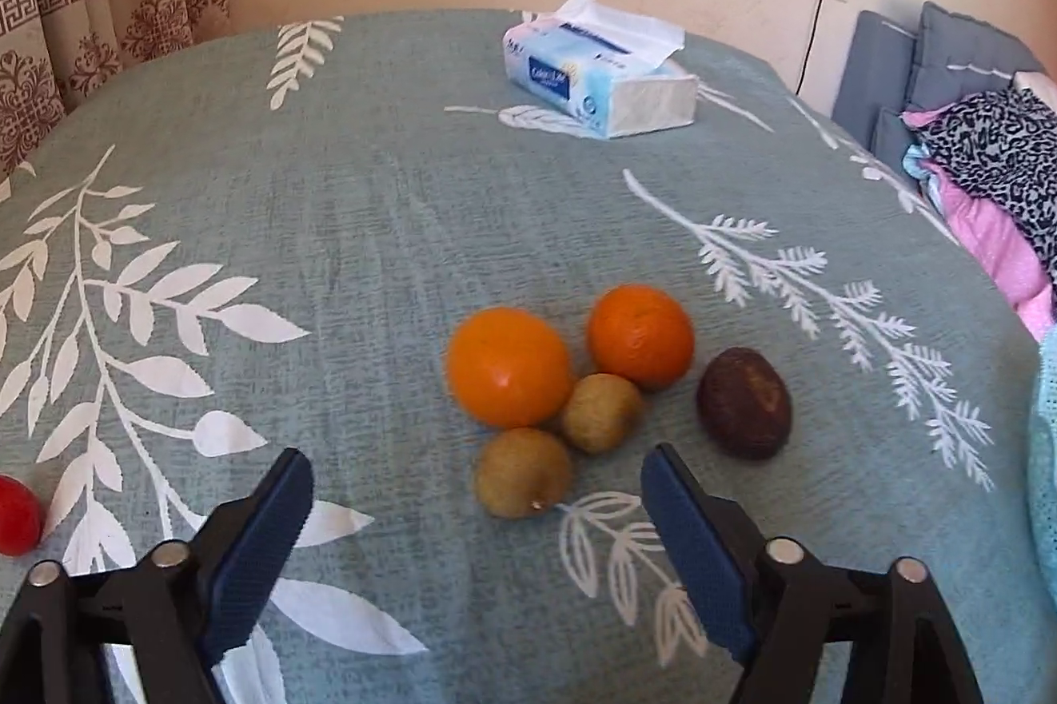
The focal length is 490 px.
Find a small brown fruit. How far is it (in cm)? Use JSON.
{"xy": [524, 464], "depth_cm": 12.7}
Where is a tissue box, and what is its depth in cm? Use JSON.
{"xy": [560, 61], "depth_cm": 29.6}
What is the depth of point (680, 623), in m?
0.11
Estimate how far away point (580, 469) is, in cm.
14.9
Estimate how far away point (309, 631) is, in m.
0.11
